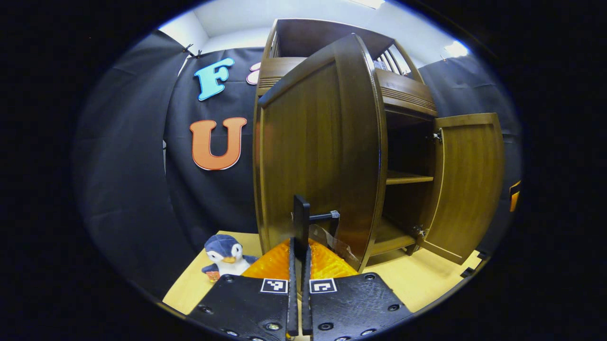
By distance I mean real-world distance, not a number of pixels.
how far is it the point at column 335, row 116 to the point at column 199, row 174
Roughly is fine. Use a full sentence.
The Euclidean distance from the point at column 335, row 116 to the point at column 199, row 174 measures 75 cm.
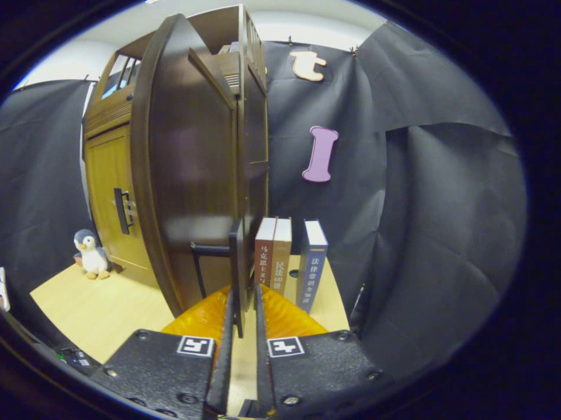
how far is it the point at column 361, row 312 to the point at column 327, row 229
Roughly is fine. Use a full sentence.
The Euclidean distance from the point at column 361, row 312 to the point at column 327, row 229 measures 61 cm.
